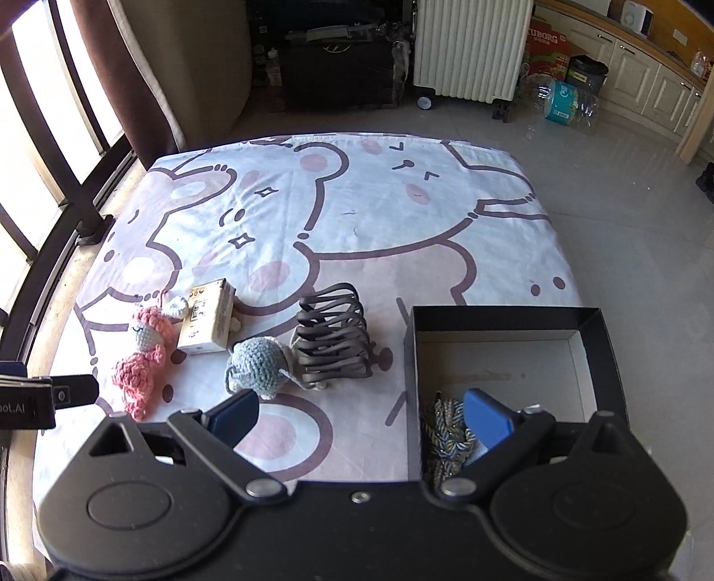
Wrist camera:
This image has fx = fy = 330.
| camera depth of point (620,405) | 0.23 m |
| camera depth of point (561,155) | 0.86 m |
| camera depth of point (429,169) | 0.49 m |
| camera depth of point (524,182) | 0.48 m |
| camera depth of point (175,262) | 0.40 m |
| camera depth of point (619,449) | 0.06 m |
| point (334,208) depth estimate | 0.44 m |
